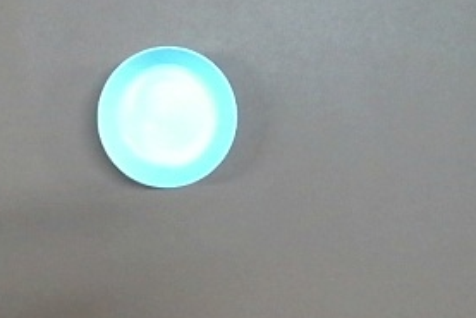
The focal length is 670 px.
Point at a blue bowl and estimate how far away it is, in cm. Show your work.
Pixel: (167, 117)
Opposite edges: (97, 117), (238, 117)
Size in the image = 238 - 97 = 141 px
Actual size ≈ 12.6 cm
Distance from the camera = focal length * actual size / size in the image = 670 * 12.6 / 141 = 59.9 cm
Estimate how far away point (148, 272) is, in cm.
64.6
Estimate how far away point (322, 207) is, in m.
0.626
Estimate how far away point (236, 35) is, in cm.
59.5
